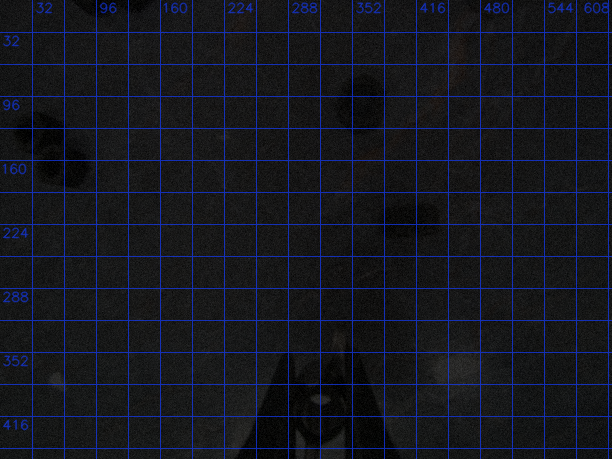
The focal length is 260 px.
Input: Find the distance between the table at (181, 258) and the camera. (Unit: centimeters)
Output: 14.4 centimetres
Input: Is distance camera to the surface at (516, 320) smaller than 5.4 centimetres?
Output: no
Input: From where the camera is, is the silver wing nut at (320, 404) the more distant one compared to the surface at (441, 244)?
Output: no
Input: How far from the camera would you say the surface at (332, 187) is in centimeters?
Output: 12.6 centimetres
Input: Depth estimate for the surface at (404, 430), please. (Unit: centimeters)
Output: 11.6 centimetres
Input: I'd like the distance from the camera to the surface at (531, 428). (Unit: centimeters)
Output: 10.5 centimetres
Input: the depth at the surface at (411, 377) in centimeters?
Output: 11.6 centimetres
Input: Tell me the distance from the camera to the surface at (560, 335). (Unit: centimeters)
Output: 10.3 centimetres
